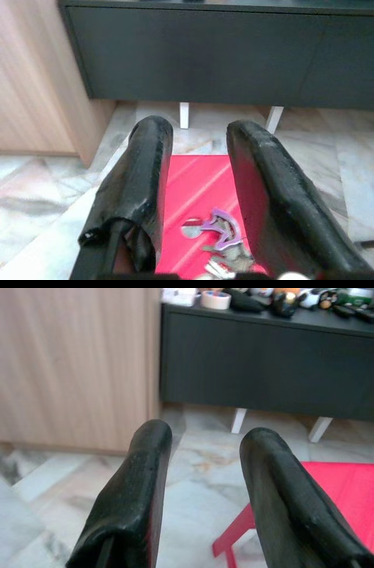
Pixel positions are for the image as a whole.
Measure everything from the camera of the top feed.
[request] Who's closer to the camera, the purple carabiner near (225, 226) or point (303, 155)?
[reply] The nearer one is the purple carabiner near (225, 226).
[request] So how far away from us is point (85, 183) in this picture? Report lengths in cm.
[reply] 89.0 cm from the camera.
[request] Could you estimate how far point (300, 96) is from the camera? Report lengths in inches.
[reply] Depth: 34.1 in.
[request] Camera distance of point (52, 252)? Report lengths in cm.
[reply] Roughly 71.0 cm from the viewpoint.
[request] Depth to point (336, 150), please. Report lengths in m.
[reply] That's 1.027 m.
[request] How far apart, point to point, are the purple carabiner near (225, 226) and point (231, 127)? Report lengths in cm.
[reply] Straight line: 22.9 cm.
